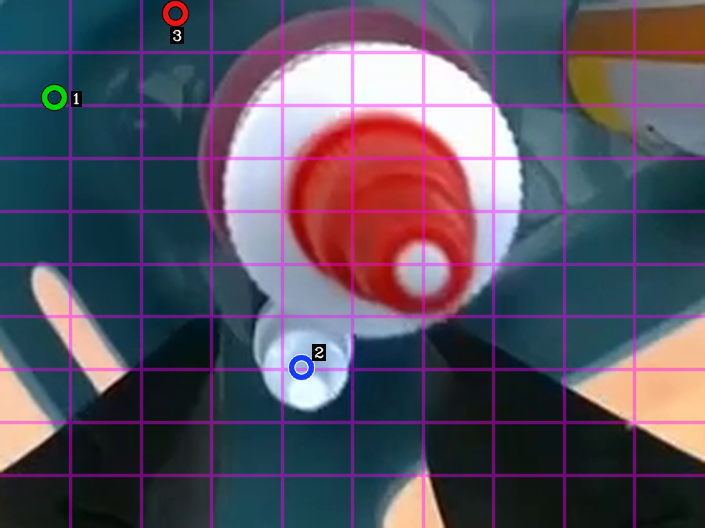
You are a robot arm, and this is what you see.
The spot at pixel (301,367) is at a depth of 13cm.
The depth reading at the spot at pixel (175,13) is 15cm.
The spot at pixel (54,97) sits 14cm from the camera.
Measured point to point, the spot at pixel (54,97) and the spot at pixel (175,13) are 3cm apart.
